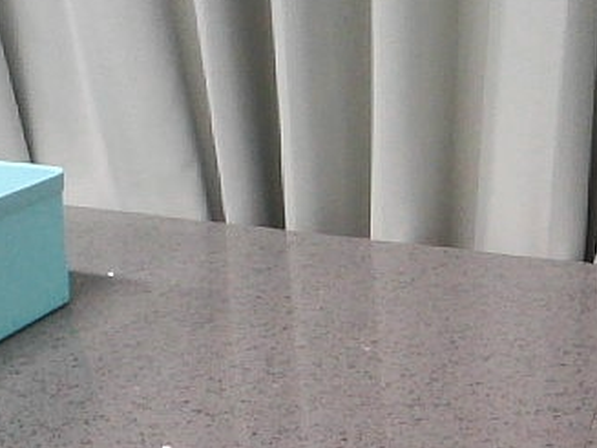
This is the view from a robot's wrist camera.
Input: Is the spot at pixel <278, 112> more remote from the camera than the spot at pixel <298, 437>?
Output: Yes
Input: Depth to the spot at pixel <585, 247>, please.
Output: About 72.3 centimetres
Input: Is it the spot at pixel <382, 401> or the spot at pixel <418, 13> that's farther from the camera?
Output: The spot at pixel <418, 13>
Input: Find the distance between the spot at pixel <482, 308> and the camera.
Output: About 64.2 centimetres
Input: In this picture, how far from the camera is the spot at pixel <199, 72>?
Output: About 83.9 centimetres
Input: Can you estimate how far the spot at pixel <482, 308> is from the spot at pixel <418, 13>?
Output: About 23.6 centimetres
